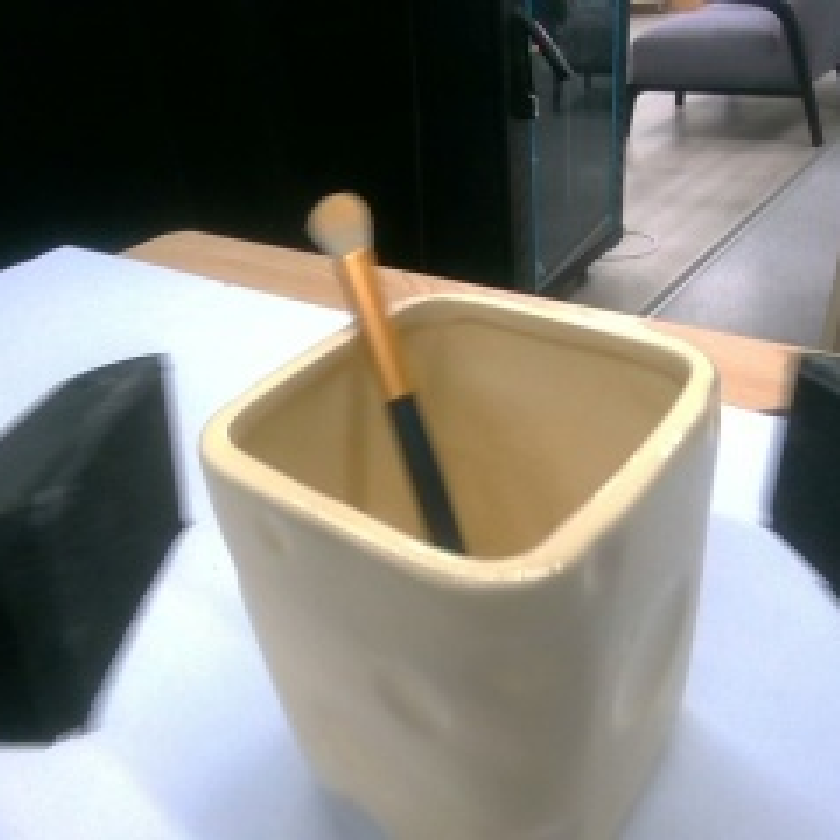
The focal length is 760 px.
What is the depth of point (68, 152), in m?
1.197
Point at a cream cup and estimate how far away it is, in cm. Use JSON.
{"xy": [477, 575], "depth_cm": 11.0}
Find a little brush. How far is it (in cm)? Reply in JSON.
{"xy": [383, 358], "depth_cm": 17.5}
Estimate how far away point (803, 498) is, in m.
0.094
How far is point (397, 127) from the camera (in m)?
1.370
